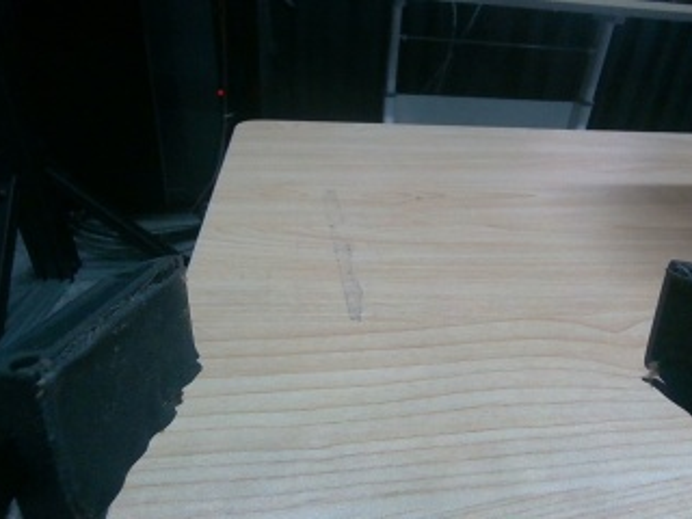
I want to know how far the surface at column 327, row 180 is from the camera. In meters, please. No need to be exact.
0.35 m.
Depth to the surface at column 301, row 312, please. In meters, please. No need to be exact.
Approximately 0.22 m.
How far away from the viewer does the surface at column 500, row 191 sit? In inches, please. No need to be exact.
I'd estimate 14 in.
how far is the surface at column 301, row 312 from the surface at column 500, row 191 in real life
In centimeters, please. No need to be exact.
My estimate is 20 cm.
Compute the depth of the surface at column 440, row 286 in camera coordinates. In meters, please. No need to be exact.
Somewhere near 0.24 m.
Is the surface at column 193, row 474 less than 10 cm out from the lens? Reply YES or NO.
NO
